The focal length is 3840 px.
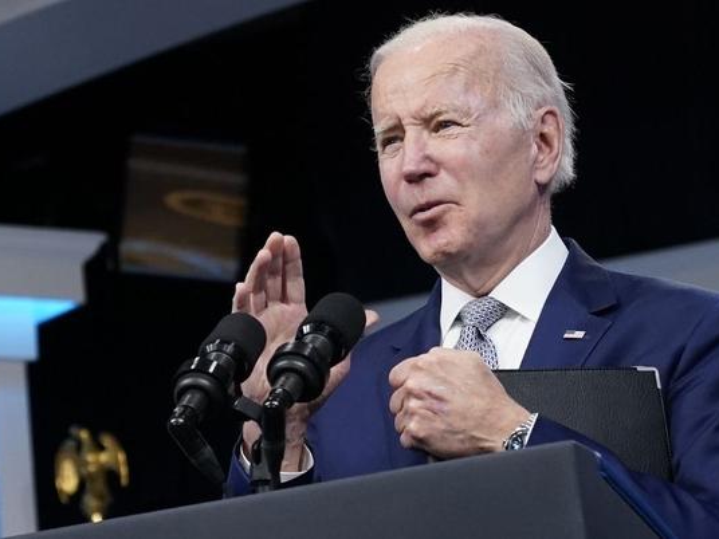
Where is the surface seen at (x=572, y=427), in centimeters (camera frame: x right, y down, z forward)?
(23, 17, 412)

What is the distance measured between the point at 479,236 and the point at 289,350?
0.77 m

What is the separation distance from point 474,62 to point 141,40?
588cm

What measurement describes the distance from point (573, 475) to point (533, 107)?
68.8 inches

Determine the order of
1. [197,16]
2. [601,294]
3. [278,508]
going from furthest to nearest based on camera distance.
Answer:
1. [197,16]
2. [601,294]
3. [278,508]

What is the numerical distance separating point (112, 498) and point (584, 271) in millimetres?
6397

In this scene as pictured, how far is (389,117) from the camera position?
15.2 ft

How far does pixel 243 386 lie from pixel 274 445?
0.67 metres

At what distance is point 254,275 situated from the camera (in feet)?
14.4

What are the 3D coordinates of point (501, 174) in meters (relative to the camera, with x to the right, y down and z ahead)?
(0.17, -0.11, 4.65)

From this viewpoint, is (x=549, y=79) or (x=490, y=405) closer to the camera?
(x=490, y=405)

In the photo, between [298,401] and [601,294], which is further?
[601,294]

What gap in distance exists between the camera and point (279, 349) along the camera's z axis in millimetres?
3890

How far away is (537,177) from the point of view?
4787mm

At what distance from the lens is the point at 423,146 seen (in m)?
4.56

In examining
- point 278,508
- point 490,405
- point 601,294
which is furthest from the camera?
point 601,294

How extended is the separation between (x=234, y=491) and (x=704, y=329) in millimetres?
571

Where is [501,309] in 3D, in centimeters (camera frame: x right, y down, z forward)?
(17, 5, 464)

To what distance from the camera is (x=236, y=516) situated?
3.23 metres

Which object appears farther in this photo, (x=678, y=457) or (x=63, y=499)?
(x=63, y=499)

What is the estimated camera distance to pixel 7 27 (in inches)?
393

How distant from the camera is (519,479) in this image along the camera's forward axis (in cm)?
310

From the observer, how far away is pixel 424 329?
476 centimetres
